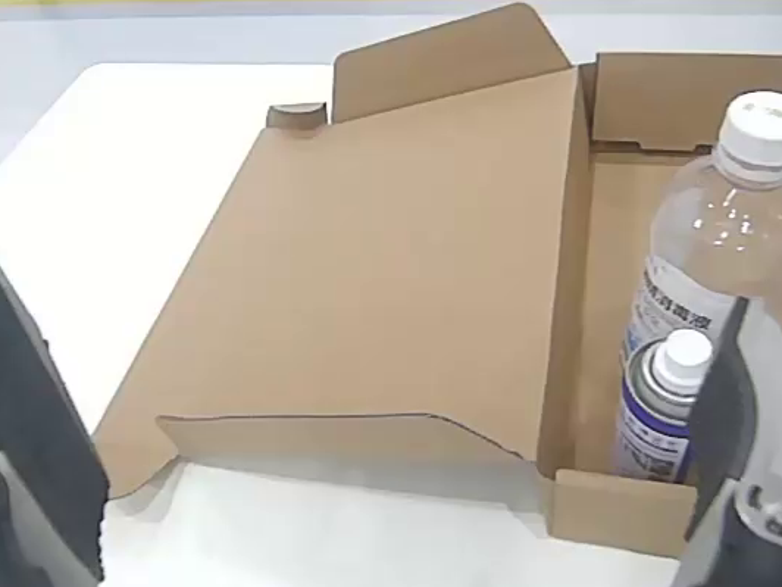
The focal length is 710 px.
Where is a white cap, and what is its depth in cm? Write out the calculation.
Position in the image: (766, 131)
Edges: (754, 171), (778, 93)
Size in pixels = sqrt((778 - 754)**2 + (171 - 93)**2) = 82 px
Real size ~ 3.1 cm
Depth = focal length * real size / size in pixels = 710 * 3.1 / 82 = 26.8 cm
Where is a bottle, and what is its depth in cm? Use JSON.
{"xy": [732, 216], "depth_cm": 27.2}
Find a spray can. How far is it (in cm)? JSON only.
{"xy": [660, 378], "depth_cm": 27.8}
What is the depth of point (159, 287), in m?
0.504
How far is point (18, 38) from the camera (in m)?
2.624
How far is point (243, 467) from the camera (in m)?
0.400
